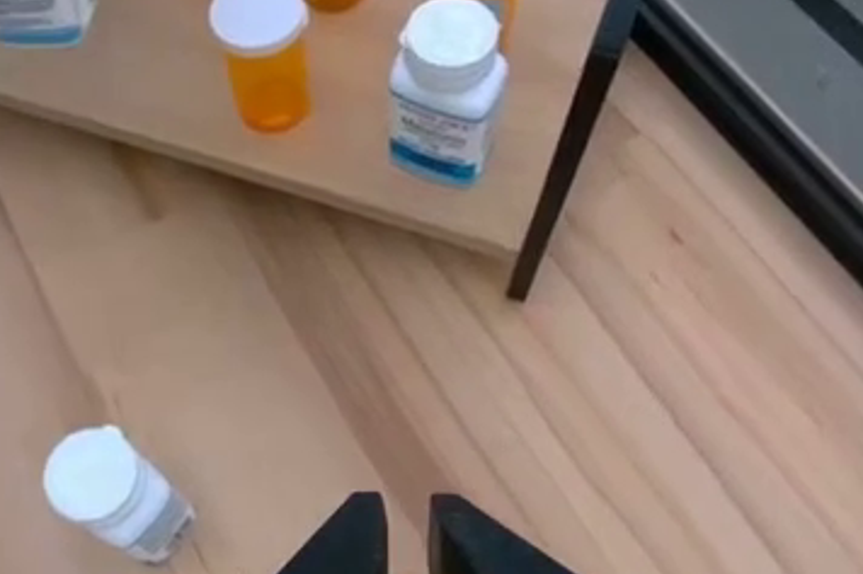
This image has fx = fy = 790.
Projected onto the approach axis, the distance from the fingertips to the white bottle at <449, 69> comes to 260 mm.
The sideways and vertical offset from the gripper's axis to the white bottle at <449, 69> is 36 mm right and 64 mm up.
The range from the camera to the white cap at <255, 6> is 367 mm.
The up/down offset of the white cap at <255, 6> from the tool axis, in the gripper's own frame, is 93 mm up.
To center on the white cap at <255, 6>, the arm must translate left.
